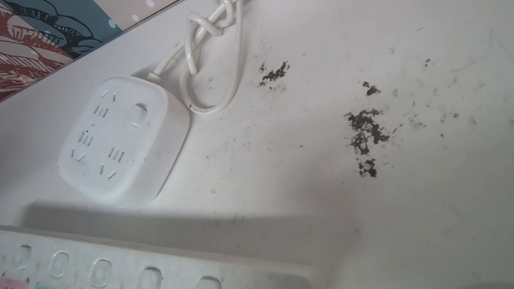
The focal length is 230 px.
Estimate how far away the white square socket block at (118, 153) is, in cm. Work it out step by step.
Actual span ≈ 9.7 cm
Edge pixels: (94, 199), (156, 85)
Span in the image = √((156 − 94)² + (199 − 85)²) = 130 px
Distance from the camera = focal length × actual span ÷ span in the image = 230 × 9.7 ÷ 130 = 17.2 cm
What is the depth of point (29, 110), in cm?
29.0
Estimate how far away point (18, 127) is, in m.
0.287
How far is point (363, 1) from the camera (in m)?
0.193
